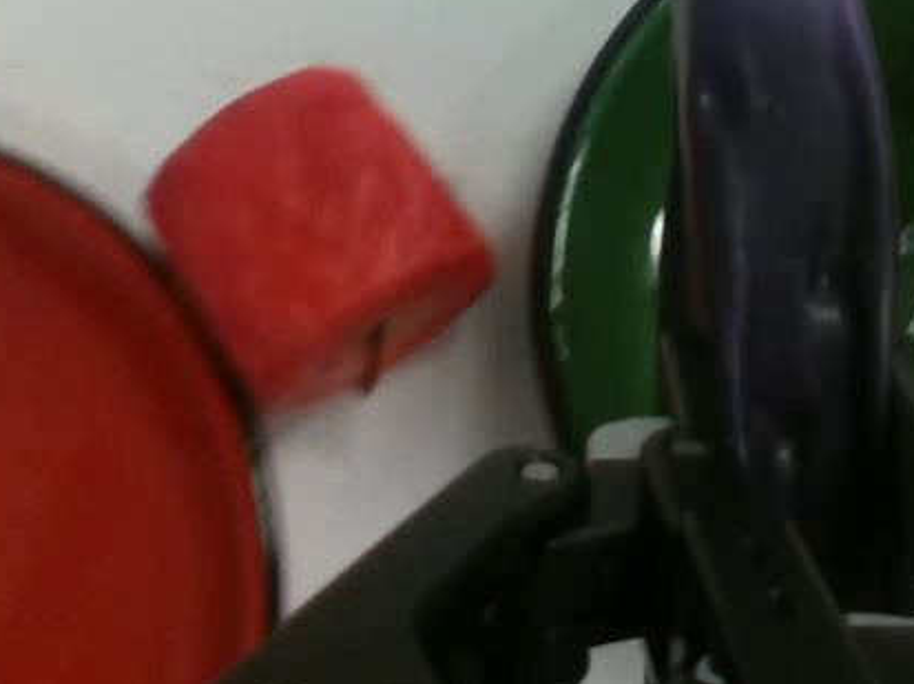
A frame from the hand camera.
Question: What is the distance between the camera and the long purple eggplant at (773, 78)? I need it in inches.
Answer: about 6.2 inches

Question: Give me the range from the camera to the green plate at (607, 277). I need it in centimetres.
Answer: about 30.8 centimetres

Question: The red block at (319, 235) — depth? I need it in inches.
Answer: about 11.0 inches

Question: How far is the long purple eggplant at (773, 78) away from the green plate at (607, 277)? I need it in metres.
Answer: about 0.156 metres

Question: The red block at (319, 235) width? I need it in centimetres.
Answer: about 5.8 centimetres

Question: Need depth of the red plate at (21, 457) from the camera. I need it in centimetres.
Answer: about 32.5 centimetres

